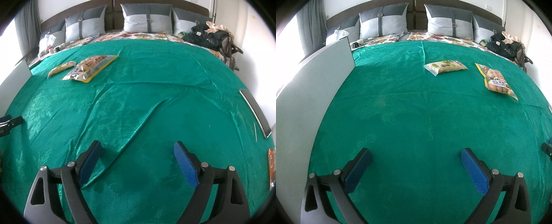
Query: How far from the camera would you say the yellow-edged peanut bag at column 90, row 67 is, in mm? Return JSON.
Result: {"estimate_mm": 208}
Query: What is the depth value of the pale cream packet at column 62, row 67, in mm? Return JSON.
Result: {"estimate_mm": 244}
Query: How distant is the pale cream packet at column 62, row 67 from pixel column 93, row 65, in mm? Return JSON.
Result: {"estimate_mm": 134}
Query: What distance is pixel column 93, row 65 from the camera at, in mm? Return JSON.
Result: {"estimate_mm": 213}
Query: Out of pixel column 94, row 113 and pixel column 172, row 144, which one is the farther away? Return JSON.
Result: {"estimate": "pixel column 94, row 113"}
